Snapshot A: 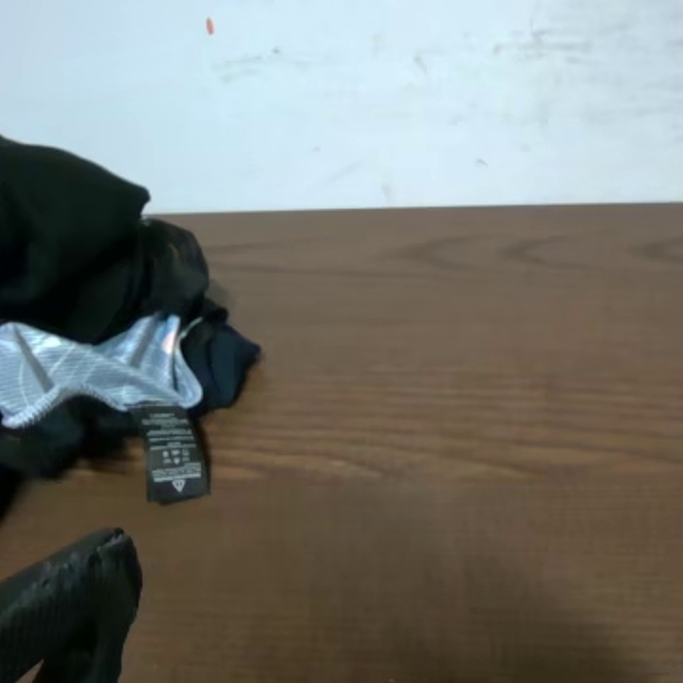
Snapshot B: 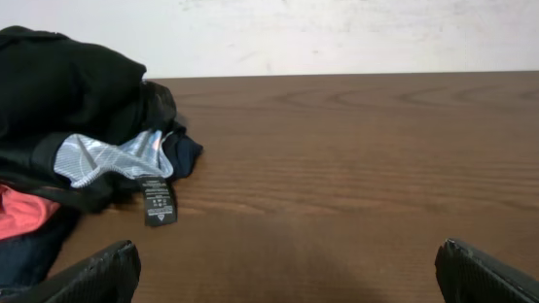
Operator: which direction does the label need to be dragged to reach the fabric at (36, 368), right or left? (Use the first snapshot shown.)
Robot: left
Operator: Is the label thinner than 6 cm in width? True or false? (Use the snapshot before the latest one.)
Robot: true
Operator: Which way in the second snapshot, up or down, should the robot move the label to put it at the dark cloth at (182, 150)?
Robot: up
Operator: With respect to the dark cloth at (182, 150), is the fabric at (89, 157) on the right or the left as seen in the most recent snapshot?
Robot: left
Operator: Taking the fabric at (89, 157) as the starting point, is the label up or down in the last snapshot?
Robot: down
